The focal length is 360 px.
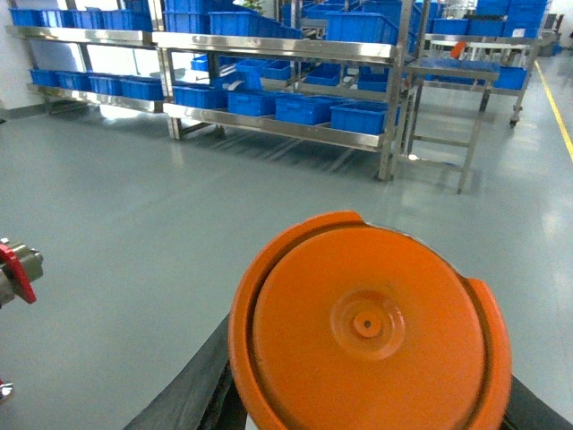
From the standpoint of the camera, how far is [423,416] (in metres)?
0.062

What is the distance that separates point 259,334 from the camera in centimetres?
6.6

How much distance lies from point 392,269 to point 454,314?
0.014 metres

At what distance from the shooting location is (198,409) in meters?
0.064

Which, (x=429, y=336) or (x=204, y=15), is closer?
(x=429, y=336)

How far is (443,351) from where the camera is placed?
0.066 m

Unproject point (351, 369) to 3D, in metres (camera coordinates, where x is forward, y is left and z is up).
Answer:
(0.065, -0.010, -0.027)

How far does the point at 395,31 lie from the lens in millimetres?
2284

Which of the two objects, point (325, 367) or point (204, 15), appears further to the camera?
point (204, 15)

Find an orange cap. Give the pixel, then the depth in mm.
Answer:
[367,326], 66 mm

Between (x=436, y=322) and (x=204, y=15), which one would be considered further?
(x=204, y=15)

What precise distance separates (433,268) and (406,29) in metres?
2.395

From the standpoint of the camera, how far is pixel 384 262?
0.222ft

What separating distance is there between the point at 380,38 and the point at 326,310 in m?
2.370

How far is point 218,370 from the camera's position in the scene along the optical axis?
0.069 meters

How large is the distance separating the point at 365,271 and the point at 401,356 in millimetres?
16

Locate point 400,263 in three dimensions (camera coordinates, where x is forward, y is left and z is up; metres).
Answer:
(0.068, -0.020, -0.008)

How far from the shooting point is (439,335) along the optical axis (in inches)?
2.61
